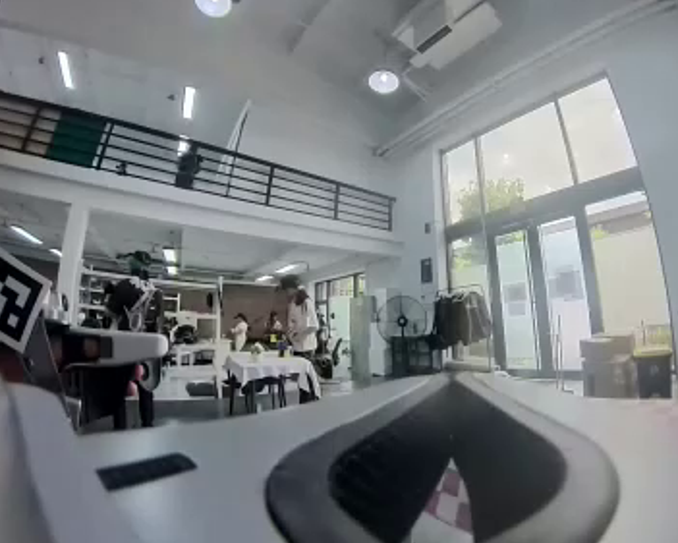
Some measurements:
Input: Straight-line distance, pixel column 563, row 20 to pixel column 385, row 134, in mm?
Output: 4580 millimetres
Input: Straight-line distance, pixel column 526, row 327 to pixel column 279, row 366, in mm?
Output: 3378 millimetres
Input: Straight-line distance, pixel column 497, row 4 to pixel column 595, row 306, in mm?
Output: 4876 millimetres
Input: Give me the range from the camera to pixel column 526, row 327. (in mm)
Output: 3677 millimetres
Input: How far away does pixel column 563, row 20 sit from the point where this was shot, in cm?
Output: 251.5 centimetres
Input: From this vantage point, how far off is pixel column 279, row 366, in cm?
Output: 279.1 centimetres
